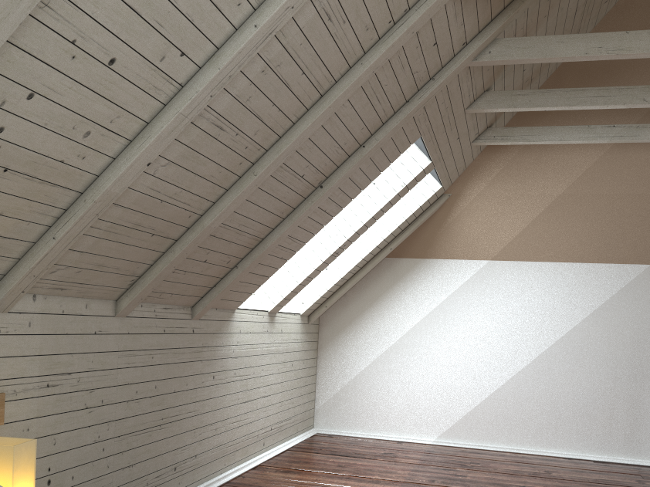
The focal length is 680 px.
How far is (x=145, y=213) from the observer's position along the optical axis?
2.04 metres

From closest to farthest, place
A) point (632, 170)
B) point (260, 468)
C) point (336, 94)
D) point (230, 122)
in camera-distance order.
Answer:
point (230, 122) < point (336, 94) < point (260, 468) < point (632, 170)

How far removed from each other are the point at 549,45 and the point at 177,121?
167 centimetres

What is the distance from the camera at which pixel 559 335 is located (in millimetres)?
4502

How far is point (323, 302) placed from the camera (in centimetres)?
462

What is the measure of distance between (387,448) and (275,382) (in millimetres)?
924

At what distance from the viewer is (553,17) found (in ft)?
10.6

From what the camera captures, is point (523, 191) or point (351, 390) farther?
point (351, 390)

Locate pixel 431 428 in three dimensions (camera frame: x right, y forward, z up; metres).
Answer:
(0.74, 4.63, -1.29)

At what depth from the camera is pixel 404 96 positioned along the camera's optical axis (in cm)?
274

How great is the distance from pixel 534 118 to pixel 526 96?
858mm

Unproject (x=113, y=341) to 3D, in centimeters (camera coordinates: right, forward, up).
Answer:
(-74, 233, -34)

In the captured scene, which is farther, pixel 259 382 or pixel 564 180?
pixel 564 180

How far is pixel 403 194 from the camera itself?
385 centimetres

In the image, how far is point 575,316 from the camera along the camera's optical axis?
14.7 ft

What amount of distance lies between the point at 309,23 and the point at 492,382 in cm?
331

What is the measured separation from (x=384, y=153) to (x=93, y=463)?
70.2 inches

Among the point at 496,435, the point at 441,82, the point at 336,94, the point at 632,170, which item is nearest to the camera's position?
the point at 336,94

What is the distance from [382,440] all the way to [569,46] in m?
2.91

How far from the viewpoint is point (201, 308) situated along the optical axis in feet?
9.57

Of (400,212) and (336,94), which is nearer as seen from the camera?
(336,94)

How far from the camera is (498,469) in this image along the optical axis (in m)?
3.86

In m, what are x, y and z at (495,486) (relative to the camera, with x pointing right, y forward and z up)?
(0.89, 3.42, -1.26)
